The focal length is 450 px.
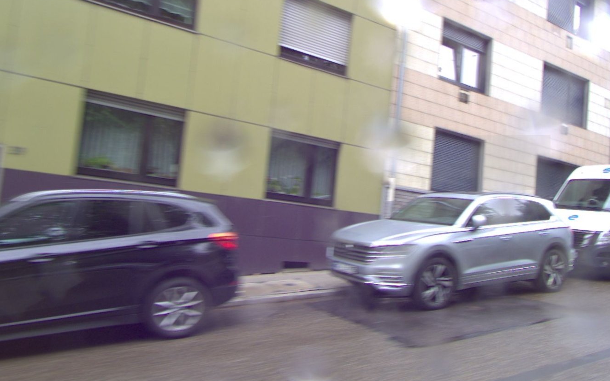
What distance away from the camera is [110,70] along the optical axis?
760 cm

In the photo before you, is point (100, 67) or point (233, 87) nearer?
point (100, 67)

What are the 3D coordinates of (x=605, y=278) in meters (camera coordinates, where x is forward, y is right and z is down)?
(9.19, 6.15, 1.72)

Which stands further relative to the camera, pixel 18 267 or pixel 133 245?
pixel 133 245

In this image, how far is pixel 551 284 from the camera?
26.6 feet

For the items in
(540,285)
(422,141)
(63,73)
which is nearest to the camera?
(63,73)

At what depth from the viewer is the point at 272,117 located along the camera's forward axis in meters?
9.02

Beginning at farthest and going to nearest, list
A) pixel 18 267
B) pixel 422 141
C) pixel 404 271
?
pixel 422 141, pixel 404 271, pixel 18 267

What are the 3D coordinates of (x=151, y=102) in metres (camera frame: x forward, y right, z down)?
(7.95, -2.67, -1.48)

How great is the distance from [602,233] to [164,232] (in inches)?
340

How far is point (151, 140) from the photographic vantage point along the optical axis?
8411 mm

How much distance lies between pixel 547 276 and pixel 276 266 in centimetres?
498

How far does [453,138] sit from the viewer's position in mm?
11631

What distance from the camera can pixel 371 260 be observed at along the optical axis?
6509 millimetres

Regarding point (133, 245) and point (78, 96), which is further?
point (78, 96)

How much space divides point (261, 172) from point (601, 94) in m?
12.5

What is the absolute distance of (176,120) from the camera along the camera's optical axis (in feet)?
27.5

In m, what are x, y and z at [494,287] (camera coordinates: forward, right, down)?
(8.18, 3.45, 1.69)

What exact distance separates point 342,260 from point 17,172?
16.6 ft

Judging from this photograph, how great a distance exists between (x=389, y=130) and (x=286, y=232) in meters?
3.45

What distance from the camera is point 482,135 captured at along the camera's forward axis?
12.0 metres

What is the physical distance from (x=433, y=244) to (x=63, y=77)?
622 cm

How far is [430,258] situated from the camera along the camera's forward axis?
645cm
